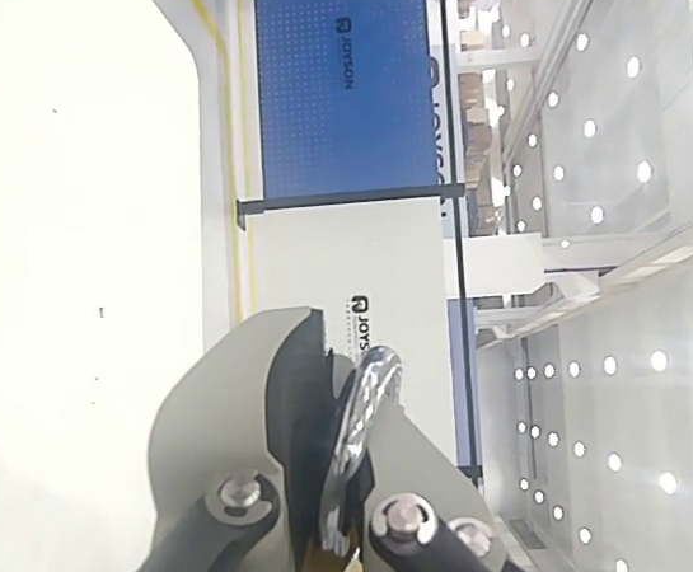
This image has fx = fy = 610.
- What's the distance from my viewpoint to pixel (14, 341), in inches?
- 12.7 inches.
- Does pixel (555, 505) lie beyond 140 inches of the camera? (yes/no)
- Yes.
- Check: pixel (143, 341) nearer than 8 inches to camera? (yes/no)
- No.
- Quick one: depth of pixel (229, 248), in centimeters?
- 322.6 centimeters.
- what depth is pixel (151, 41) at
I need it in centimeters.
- 54.1 centimeters.
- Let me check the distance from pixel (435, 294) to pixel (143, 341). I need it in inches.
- 107.3 inches.
